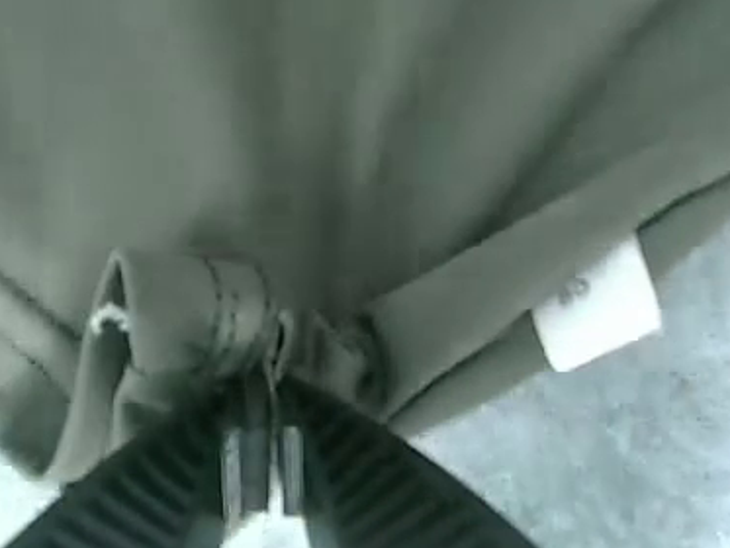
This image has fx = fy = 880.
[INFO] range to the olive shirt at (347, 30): 14.5 cm
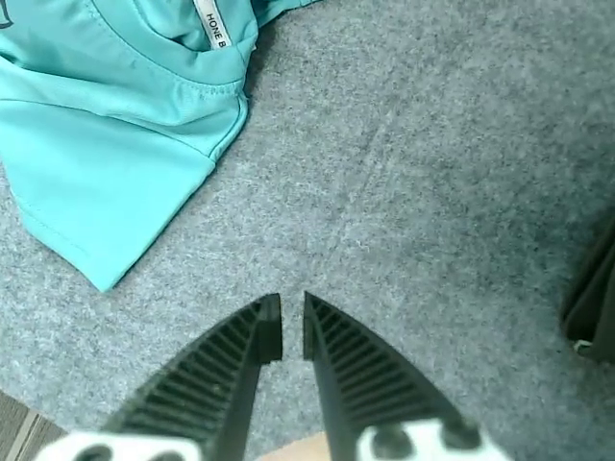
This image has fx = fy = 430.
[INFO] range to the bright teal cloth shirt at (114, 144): 25.0 cm
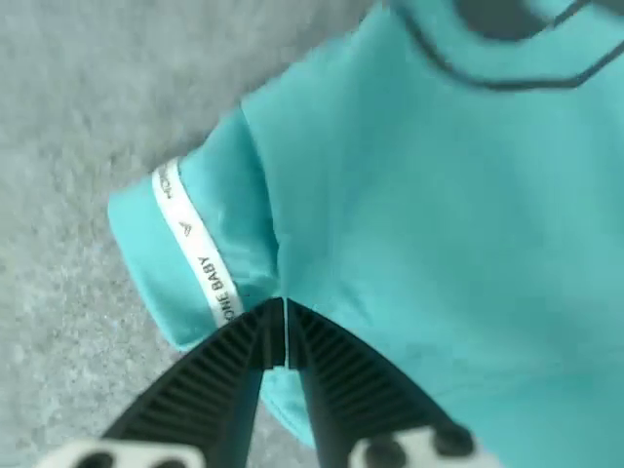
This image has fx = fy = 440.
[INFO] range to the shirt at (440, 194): 14.6 cm
